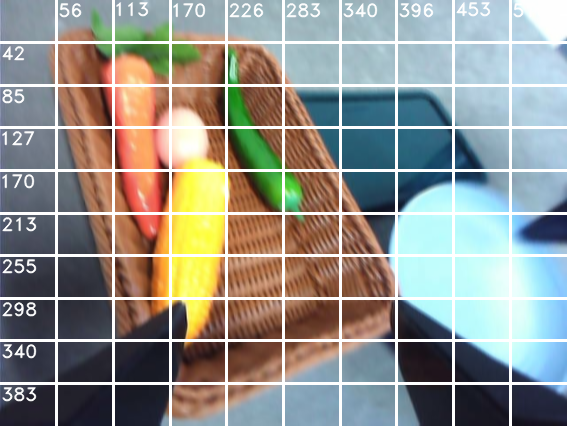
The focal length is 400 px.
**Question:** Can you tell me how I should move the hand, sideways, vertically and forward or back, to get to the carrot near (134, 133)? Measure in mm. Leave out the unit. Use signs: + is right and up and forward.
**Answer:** (-121, 20, 207)

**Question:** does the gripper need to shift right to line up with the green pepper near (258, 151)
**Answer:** No.

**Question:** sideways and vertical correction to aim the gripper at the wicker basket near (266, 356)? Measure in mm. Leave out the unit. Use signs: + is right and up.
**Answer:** (-16, -106)

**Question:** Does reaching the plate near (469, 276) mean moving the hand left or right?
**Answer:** right

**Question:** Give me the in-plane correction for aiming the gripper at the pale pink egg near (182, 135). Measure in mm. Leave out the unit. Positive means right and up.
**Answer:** (-89, 16)

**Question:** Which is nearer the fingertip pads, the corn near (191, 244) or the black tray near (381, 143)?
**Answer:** corn

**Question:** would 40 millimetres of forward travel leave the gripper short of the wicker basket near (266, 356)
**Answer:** Yes.

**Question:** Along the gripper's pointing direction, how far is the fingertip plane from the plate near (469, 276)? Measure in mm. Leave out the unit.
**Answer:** 276

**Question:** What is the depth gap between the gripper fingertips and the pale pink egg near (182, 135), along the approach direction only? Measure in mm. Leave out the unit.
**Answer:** 225

